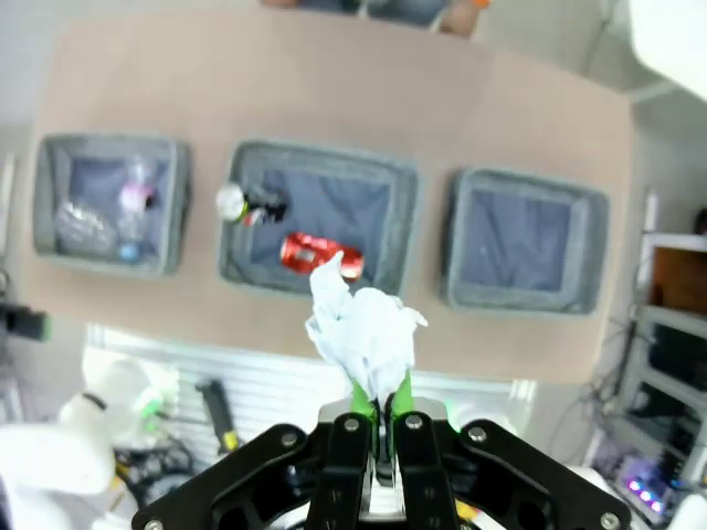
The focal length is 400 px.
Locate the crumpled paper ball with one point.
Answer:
(365, 332)

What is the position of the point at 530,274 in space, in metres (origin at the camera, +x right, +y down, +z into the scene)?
(0.323, 0.002, 0.679)

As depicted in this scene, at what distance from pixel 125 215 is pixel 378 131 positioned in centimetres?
46.0

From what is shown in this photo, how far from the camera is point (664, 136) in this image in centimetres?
152.8

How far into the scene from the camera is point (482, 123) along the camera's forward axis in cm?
64.6

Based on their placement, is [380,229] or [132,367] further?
[132,367]

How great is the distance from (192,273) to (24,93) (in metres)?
1.73

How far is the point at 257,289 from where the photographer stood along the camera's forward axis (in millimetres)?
587

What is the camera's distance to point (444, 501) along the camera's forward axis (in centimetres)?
7.8

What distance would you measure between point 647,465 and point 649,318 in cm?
107.6

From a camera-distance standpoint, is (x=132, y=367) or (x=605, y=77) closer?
(x=132, y=367)

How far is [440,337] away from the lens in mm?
695

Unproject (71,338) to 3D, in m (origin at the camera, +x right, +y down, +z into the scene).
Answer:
(-1.284, 0.300, 1.537)

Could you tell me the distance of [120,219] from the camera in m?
0.63

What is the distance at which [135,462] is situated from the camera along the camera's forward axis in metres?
0.83

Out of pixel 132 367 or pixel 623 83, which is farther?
pixel 623 83

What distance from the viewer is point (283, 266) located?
65.9cm

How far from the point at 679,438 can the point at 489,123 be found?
2.05m
